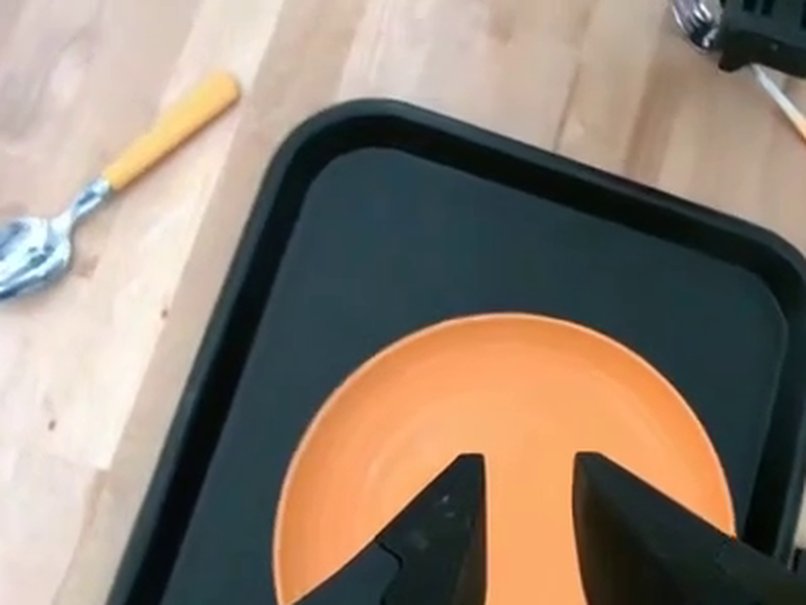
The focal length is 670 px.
Quick one: lateral offset from the jaws to the spoon at (15,259) in centimeters? Digits only. Count right as positive. Answer: -26.2
Please report the left/right offset of the tray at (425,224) from the gripper. In centimeters, please. Digits only. Count right as positive. Answer: -4.4
How far ahead of your fingertips is the spoon at (15,259), counting only the way the gripper faces in centimeters? Digits only. Answer: 25.7
What is the remaining forward travel for the fingers to reach the tray in centimeters? Digits only. Answer: 31.2
